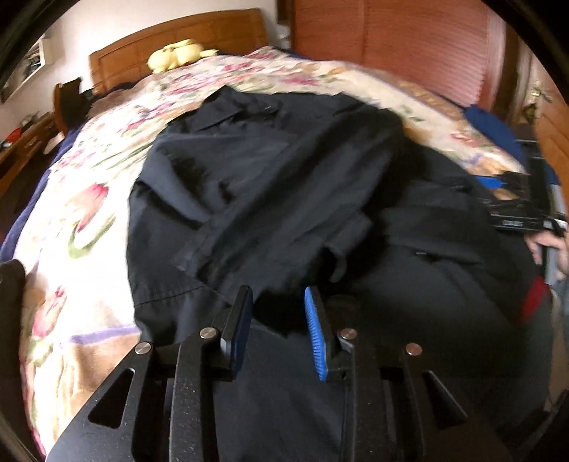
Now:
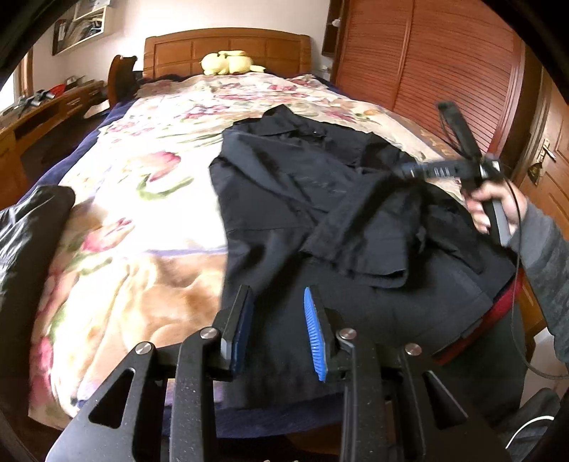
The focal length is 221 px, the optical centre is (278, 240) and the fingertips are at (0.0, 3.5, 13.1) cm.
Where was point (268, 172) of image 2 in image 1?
[188, 191]
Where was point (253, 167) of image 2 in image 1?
[171, 187]
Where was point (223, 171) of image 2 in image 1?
[137, 203]
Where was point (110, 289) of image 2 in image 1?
[53, 388]
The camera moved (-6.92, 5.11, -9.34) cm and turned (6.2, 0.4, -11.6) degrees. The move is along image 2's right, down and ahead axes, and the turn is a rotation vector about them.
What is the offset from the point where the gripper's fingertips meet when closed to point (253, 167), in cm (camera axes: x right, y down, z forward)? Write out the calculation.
Same point in image 1: (171, 187)
Lens distortion: too large to triangulate
Depth by eye ≈ 30.9 cm
Right of the camera ≈ -3.7 cm
Down from the camera ≈ -10.7 cm
Offset = (right, down, depth) - fingertips = (-3.7, -10.7, 30.9) - (0.0, 3.5, 13.1) = (-3.7, -14.2, 17.8) cm
Would the fingertips close on that exact spot? no
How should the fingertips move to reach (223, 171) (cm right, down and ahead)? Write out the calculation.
Same point in image 1: (137, 203)
Lens distortion: too large to triangulate
Depth by eye ≈ 30.4 cm
Right of the camera ≈ -8.0 cm
Down from the camera ≈ -10.0 cm
Offset = (right, down, depth) - fingertips = (-8.0, -10.0, 30.4) - (0.0, 3.5, 13.1) = (-8.0, -13.5, 17.3) cm
Would the fingertips close on that exact spot? no
